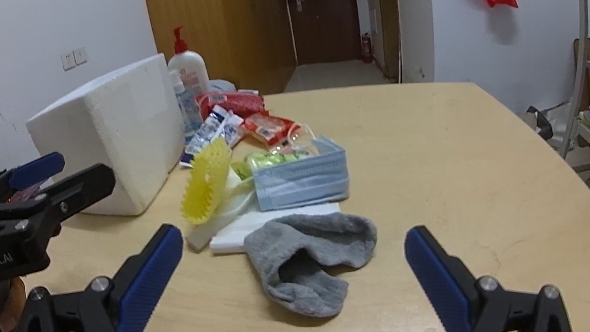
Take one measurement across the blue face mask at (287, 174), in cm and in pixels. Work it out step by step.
True size ≈ 8.9 cm
Edges: (254, 180), (346, 165)
Apparent size = sqrt((346 - 254)^2 + (180 - 165)^2) = 93 px
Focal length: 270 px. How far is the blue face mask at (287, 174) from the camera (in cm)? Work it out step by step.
Distance = focal length * true size / apparent size = 270 * 8.9 / 93 = 25.8 cm
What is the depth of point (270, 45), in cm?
258.1
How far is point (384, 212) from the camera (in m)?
0.235
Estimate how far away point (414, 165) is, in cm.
28.8
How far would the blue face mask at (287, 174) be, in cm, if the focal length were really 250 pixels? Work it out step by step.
Distance = focal length * true size / apparent size = 250 * 8.9 / 93 = 23.9 cm
